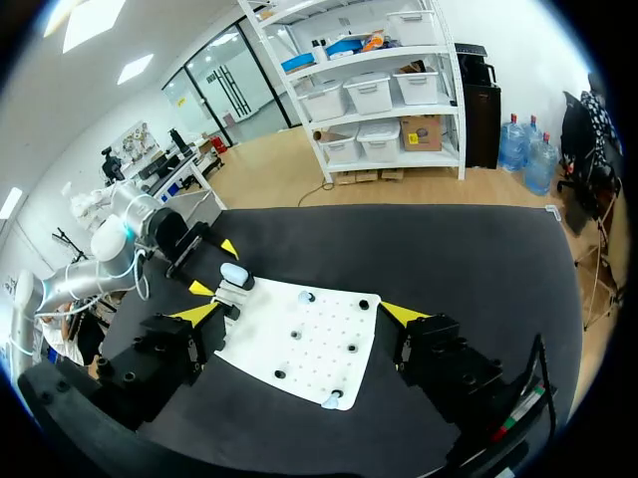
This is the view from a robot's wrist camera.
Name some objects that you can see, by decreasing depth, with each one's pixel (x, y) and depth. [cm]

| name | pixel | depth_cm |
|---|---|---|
| brown cardboard box | [371, 174] | 164.0 |
| white plastic storage bin | [346, 150] | 156.2 |
| brown cardboard box | [391, 173] | 155.1 |
| white plastic storage bin | [379, 139] | 133.6 |
| brown cardboard box | [420, 132] | 128.5 |
| white metal shelf | [448, 156] | 127.2 |
| white plastic storage bin | [326, 101] | 123.4 |
| white metal shelf | [400, 109] | 110.4 |
| white plastic storage bin | [369, 93] | 106.4 |
| white plastic storage bin | [416, 88] | 96.4 |
| light blue plastic piece | [235, 275] | 32.2 |
| light blue plastic piece | [331, 402] | 16.5 |

